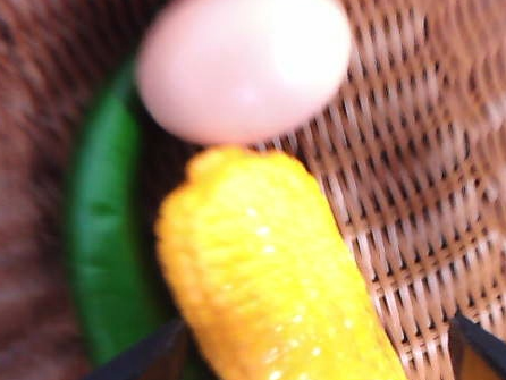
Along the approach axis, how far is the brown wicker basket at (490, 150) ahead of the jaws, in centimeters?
For the fingertips to be even with the brown wicker basket at (490, 150), the arm must advance 7.5 centimeters.
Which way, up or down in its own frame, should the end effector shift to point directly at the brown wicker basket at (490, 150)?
In the gripper's own frame, the vertical direction toward the brown wicker basket at (490, 150) is up.
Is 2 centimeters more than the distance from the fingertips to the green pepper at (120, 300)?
No
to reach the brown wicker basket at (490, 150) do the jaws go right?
Yes
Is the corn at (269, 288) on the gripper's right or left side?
Aligning the TCP with the corn at (269, 288) requires a shift to the left.
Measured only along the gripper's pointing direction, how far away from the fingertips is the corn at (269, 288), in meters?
The approach depth from the fingertips to the corn at (269, 288) is about 0.009 meters.
